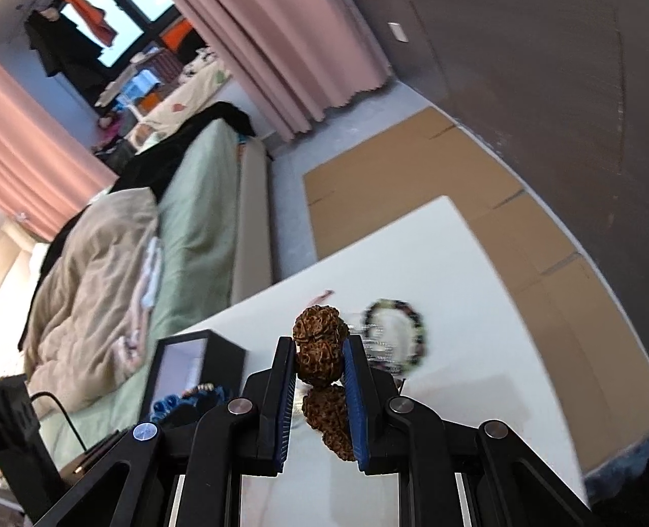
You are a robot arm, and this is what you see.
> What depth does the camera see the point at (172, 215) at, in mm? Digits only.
754
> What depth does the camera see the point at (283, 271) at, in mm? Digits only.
1089
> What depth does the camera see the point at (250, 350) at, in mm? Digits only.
329
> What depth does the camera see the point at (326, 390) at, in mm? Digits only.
115
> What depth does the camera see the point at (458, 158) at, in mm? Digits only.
940
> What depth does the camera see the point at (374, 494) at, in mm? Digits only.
181
